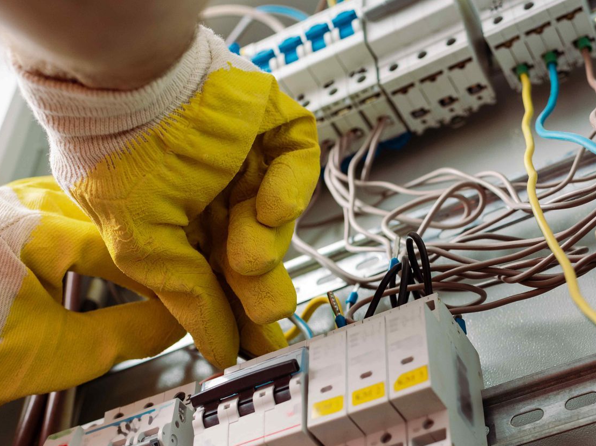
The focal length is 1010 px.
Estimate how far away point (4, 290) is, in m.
0.608
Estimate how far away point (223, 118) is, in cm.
56.2
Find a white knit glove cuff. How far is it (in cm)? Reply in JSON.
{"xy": [115, 110], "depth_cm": 49.3}
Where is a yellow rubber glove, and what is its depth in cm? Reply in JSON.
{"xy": [182, 178], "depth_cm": 56.2}
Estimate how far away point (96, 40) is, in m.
0.393
